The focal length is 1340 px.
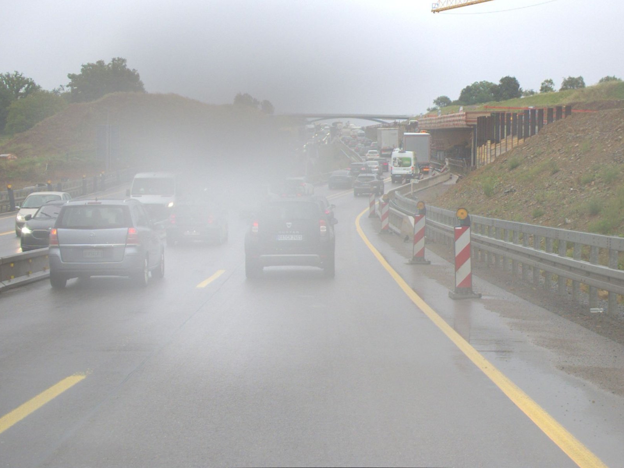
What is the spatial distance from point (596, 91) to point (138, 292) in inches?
334

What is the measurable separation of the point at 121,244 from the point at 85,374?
1113 centimetres

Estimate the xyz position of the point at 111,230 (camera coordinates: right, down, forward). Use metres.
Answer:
(-3.47, -0.06, 23.20)

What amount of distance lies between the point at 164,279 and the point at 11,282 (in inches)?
103

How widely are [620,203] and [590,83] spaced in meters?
18.8

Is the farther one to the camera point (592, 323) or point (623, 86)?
point (623, 86)

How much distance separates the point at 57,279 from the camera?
23384 millimetres

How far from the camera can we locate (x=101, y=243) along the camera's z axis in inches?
912

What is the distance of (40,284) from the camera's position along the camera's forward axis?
22.8 meters

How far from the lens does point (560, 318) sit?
60.8 feet

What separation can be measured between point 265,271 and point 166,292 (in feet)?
10.6

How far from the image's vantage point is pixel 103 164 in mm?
23185

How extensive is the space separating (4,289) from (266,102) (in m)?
6.47

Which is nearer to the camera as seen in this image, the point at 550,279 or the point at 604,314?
the point at 604,314

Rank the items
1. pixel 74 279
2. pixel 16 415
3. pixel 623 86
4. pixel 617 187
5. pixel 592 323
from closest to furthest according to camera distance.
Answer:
1. pixel 16 415
2. pixel 592 323
3. pixel 623 86
4. pixel 74 279
5. pixel 617 187

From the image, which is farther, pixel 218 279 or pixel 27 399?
pixel 218 279

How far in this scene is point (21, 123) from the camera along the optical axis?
22831 mm

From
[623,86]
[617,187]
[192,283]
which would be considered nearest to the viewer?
[623,86]

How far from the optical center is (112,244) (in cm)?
2318

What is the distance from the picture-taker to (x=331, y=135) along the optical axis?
2591 centimetres

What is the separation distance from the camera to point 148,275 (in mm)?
23437

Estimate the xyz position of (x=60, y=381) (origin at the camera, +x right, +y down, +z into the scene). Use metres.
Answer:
(-2.19, 1.28, 11.69)

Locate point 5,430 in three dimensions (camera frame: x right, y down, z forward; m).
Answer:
(-2.09, 1.33, 9.14)
